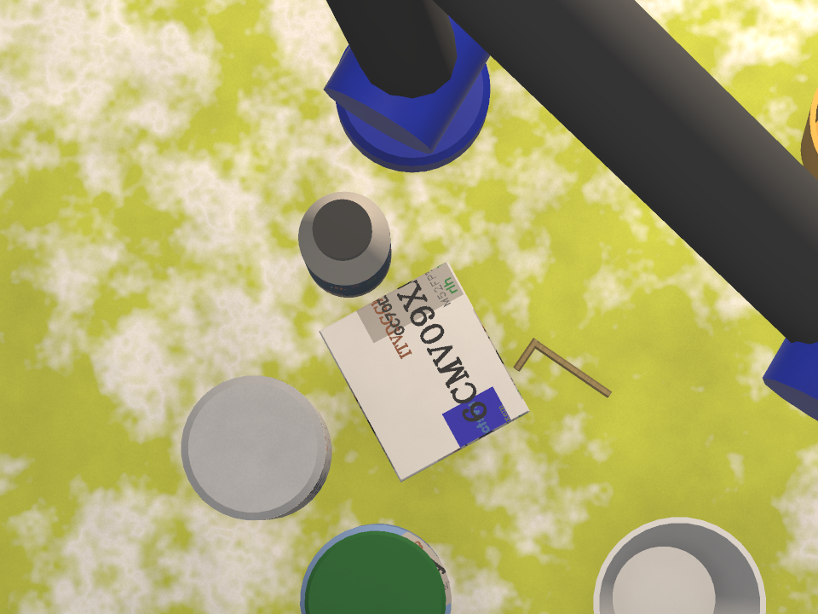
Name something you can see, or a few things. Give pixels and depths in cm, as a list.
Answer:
- can (256,448): 131.0 cm
- hex key (561,363): 142.0 cm

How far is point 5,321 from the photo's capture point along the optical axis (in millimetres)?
1425

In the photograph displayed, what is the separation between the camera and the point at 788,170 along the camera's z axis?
0.92 m

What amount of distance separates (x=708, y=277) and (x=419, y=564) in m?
0.26

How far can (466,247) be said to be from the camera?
1428 mm

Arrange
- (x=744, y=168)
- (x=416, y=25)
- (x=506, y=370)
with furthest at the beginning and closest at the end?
(x=506, y=370), (x=416, y=25), (x=744, y=168)

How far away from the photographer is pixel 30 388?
1.42m

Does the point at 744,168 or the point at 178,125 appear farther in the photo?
the point at 178,125

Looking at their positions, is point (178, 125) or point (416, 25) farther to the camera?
point (178, 125)

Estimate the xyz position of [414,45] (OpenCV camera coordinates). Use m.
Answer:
(0.003, -0.121, 1.195)

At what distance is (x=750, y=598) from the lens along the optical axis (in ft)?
4.41

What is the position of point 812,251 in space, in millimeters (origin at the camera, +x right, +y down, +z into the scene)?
(144, -20, 916)

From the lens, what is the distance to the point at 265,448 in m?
1.31

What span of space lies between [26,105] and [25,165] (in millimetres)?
34

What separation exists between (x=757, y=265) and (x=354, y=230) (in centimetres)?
40.7

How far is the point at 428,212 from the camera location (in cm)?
143.0

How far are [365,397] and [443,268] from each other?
82mm

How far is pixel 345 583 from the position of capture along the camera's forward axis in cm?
128.8
